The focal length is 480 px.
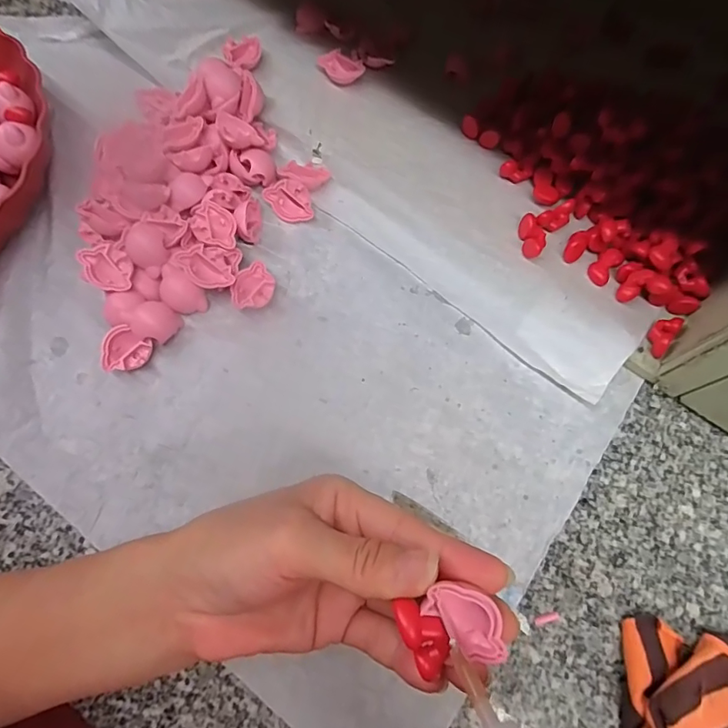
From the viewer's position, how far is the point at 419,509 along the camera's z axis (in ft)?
0.966

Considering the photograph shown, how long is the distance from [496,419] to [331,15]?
345 millimetres

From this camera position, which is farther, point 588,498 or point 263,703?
point 588,498

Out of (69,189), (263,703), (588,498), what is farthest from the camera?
(69,189)

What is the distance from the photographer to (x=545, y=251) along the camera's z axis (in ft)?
1.118

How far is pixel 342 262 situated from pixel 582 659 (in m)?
0.291

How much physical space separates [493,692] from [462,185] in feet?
1.083

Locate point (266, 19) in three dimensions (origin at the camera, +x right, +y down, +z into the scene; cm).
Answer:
(-8.1, -28.7, 39.7)

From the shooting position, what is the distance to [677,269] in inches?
12.85

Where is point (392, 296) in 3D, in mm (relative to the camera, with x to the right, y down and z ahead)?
(20, -47, 330)

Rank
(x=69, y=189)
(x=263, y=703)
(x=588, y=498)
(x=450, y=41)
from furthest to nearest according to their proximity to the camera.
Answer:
1. (x=450, y=41)
2. (x=69, y=189)
3. (x=588, y=498)
4. (x=263, y=703)

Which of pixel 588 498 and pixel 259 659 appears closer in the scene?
pixel 259 659

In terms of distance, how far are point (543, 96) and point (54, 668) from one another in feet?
1.429

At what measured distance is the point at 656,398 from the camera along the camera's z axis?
1.075ft

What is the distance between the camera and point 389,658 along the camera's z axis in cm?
18.7

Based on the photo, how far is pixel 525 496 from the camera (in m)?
0.301

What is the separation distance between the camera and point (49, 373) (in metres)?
0.310

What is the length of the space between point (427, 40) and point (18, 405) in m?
0.405

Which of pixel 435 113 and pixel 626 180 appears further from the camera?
pixel 435 113

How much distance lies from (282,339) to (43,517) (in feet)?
0.582

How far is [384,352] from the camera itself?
0.314 metres

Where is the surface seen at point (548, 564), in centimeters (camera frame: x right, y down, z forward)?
(11.2, 12.2, 28.9)

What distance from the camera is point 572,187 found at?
34.7 centimetres
